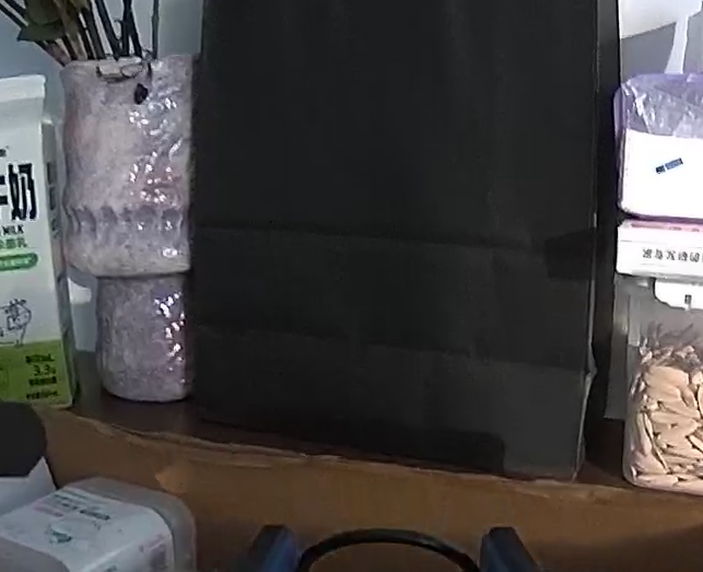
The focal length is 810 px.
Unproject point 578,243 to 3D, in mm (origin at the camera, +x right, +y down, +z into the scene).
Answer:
(117, -23, 410)

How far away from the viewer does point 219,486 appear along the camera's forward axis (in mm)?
320

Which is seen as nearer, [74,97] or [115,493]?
[115,493]

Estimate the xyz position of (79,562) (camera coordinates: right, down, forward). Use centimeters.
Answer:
(-9.8, 9.7, 26.7)

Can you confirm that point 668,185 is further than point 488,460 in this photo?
No

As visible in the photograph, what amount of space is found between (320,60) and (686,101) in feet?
0.70

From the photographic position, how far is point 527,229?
42.5 centimetres

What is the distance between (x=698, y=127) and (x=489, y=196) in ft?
0.40

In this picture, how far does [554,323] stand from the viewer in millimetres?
424

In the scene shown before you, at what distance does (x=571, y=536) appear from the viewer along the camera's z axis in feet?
0.89

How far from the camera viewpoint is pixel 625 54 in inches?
19.15

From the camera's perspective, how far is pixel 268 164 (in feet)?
1.61

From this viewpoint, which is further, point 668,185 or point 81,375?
point 81,375

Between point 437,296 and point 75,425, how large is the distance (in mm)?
212

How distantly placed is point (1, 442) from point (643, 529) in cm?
21.7

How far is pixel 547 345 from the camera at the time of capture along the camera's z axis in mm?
430

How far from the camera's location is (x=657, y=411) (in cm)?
40.6

